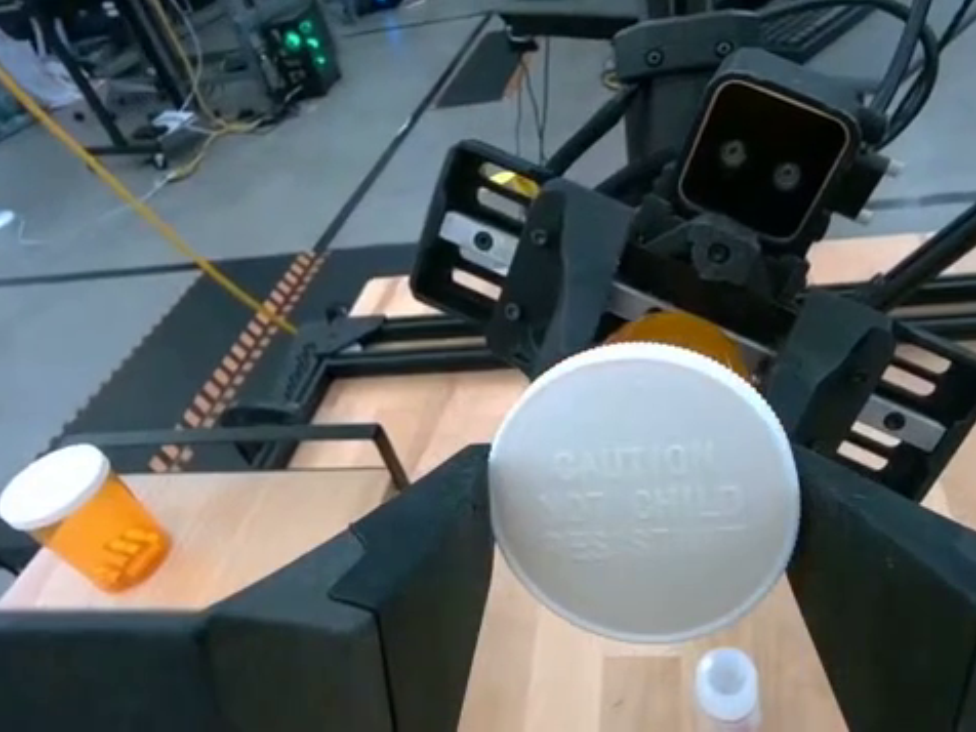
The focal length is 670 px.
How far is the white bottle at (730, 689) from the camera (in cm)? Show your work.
Real span ≈ 3.1 cm
Edges: (696, 689), (757, 689)
Span in the image = 757 − 696 = 61 px
Distance from the camera = focal length × real span / span in the image = 670 × 3.1 / 61 = 34.0 cm
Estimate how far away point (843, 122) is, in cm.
19.5
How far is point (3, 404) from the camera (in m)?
2.195
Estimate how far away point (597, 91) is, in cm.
342.1
